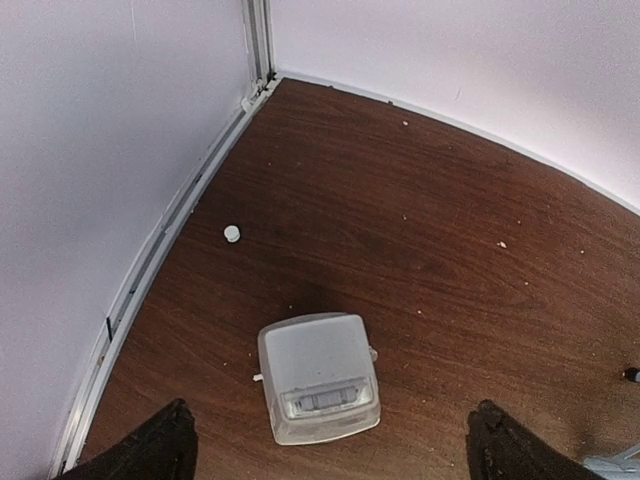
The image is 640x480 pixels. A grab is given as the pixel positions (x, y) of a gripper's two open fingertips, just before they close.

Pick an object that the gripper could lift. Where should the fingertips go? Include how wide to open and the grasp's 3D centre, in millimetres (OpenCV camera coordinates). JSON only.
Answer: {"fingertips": [[242, 381], [389, 371]], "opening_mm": 68, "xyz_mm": [-5, 58, 145]}

